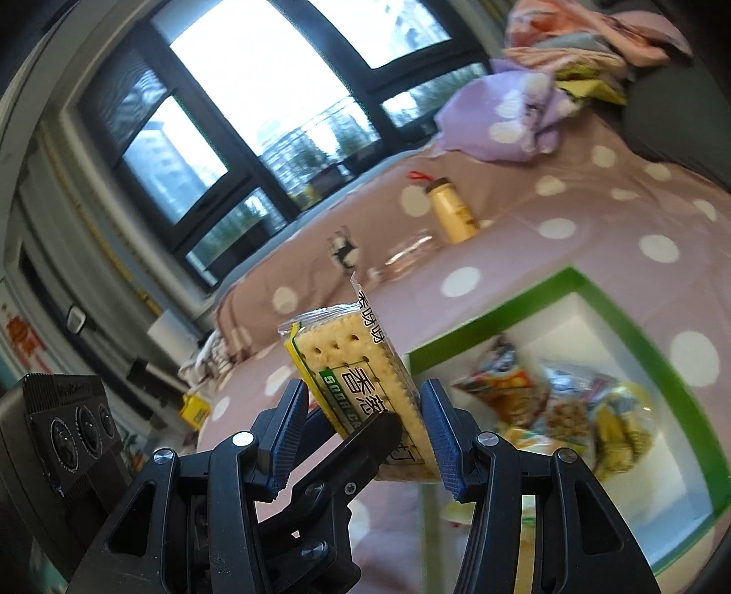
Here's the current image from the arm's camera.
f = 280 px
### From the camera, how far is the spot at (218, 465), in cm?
6.3 cm.

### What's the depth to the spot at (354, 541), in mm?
220 mm.

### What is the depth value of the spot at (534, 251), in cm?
38.1 cm.

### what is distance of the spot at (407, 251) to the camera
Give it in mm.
599 mm.

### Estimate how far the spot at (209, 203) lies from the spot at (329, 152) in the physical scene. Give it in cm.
64.3 cm.

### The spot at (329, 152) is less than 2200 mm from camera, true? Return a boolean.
True

